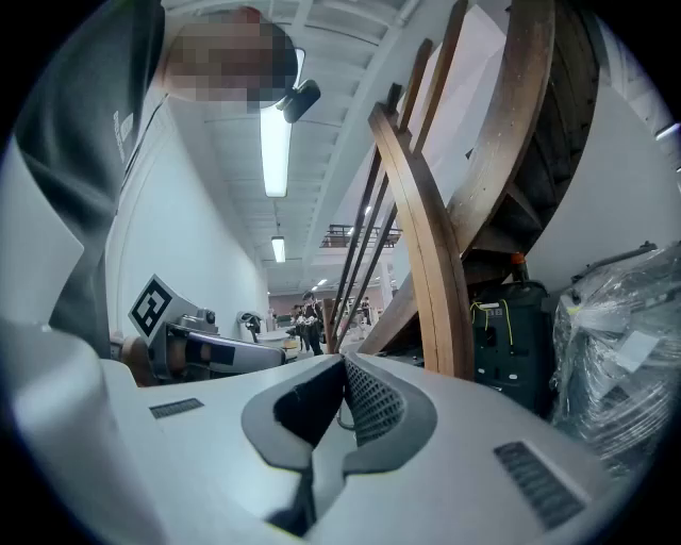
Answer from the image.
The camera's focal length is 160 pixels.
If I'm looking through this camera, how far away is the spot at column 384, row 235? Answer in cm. 102.3 cm
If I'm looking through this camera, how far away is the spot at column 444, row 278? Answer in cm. 54.3 cm
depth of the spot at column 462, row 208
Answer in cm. 57.6 cm
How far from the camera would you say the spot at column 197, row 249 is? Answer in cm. 112.8 cm
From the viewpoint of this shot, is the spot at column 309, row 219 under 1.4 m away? no
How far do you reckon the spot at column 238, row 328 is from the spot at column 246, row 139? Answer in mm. 2234 mm
